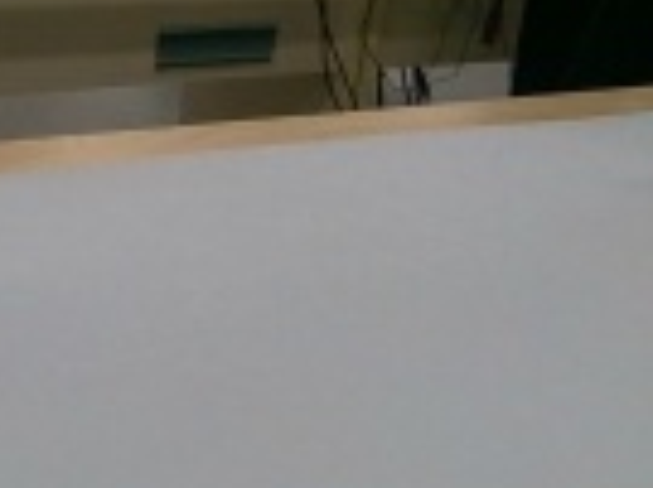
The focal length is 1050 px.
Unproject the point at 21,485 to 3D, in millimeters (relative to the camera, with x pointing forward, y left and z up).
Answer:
(256, 76, -62)

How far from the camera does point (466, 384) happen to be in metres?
0.343

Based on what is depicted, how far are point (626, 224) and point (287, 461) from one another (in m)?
0.251

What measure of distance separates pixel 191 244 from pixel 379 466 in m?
0.148

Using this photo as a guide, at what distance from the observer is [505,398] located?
338 mm

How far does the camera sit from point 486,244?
1.478 feet

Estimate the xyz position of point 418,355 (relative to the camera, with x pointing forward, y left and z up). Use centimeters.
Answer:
(35.6, -2.8, -3.6)

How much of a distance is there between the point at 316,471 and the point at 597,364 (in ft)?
0.399

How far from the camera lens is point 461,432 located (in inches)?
12.47

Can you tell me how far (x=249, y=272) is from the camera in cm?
39.3

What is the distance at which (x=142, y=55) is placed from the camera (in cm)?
163.3

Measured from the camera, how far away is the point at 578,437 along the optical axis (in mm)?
324

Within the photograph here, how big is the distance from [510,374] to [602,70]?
136.1 centimetres

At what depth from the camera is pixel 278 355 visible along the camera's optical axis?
0.341 meters

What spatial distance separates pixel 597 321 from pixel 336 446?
5.38 inches

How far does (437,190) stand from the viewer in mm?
499

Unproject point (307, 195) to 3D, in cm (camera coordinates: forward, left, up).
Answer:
(47.4, 1.0, 2.1)
